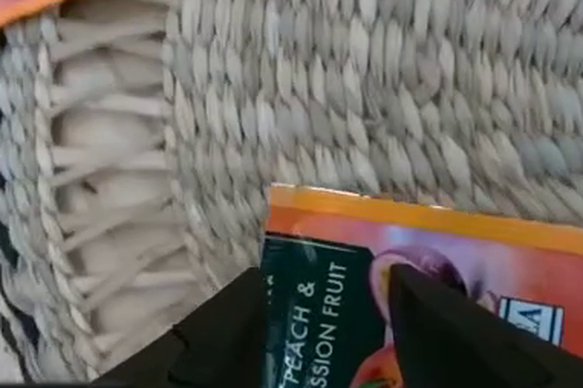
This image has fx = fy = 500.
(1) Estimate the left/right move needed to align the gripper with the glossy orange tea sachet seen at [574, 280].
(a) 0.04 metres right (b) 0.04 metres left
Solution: a
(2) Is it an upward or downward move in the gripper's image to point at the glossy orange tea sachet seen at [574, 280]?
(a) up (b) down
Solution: a
